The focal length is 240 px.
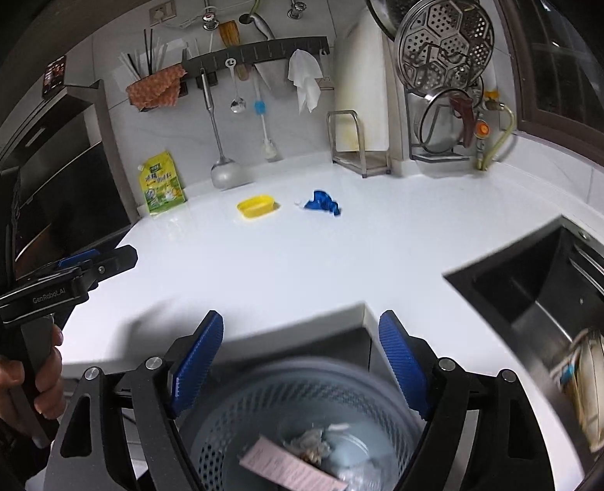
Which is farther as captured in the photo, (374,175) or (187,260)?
(374,175)

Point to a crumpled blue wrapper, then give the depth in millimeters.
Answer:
(323,203), 402 millimeters

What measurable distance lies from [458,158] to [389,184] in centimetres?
20.7

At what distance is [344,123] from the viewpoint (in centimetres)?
58.0

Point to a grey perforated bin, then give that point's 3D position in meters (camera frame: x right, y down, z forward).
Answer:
(300, 412), at (-0.002, 0.247, 0.292)

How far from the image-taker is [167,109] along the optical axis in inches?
21.38

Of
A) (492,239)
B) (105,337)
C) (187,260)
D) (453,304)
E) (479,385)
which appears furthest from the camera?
(187,260)

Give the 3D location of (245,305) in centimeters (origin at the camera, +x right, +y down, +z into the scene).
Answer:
(-6.1, 6.4, 24.6)

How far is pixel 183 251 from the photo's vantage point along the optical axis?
0.382m

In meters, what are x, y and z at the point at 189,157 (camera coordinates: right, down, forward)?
(-0.338, -0.270, 0.633)

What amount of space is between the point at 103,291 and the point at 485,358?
1.785 feet

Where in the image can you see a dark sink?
(540, 296)

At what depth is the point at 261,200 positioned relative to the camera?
0.486m

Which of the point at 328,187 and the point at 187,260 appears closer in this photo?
the point at 187,260

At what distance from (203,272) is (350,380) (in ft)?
0.782

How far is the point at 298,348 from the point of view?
0.244 metres

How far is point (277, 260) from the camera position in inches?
12.15

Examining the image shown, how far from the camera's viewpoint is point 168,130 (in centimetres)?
57.4

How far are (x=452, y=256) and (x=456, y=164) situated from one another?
0.419 metres

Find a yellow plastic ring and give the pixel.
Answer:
(258, 205)

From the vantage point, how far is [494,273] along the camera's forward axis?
0.213 meters
